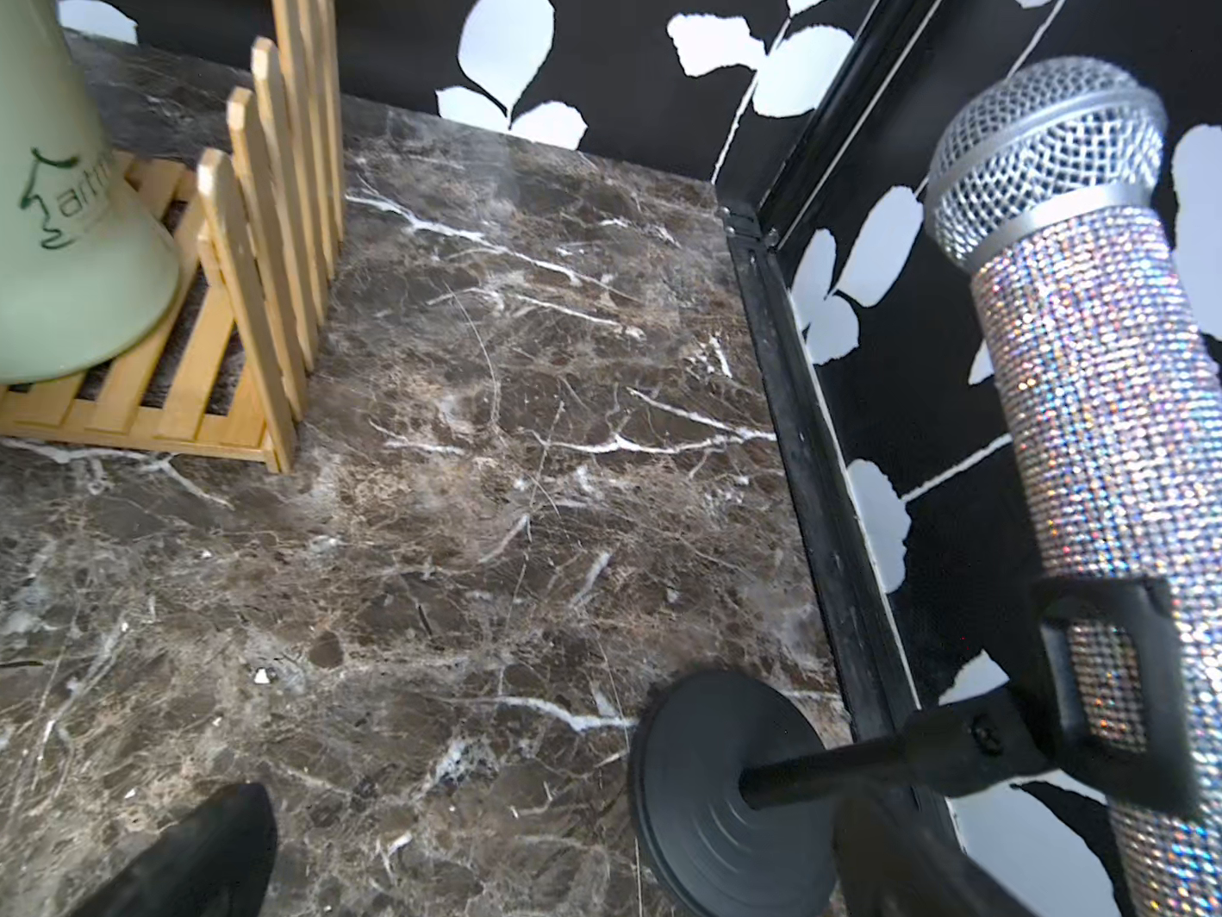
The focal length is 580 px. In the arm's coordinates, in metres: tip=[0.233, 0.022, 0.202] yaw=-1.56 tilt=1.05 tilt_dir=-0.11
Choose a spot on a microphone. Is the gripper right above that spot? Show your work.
Microphone: pixel (1123, 444)
Spot straight below the gripper: (456, 852)
Offset right in the image ~ 0.128 m
Offset up in the image ~ 0.069 m
Image right, in the arm's axes = (cos(yaw), sin(yaw)) = (cos(-1.56), sin(-1.56)) = (0.011, -1.000)
Image up, in the arm's axes = (-sin(yaw), cos(yaw)) = (1.000, 0.011)
Move = offset right * image right + offset up * image up = 0.128 * (0.011, -1.000) + 0.069 * (1.000, 0.011) = (0.070, -0.127) m
Goal = tip + move = (0.233, 0.022) + (0.070, -0.127) = (0.303, -0.105) m
Distance to move = sqrt(0.070**2 + (-0.127)**2) = 0.145 m
Lined up (within 0.02 m)? 0.145 >= 0.02, so no
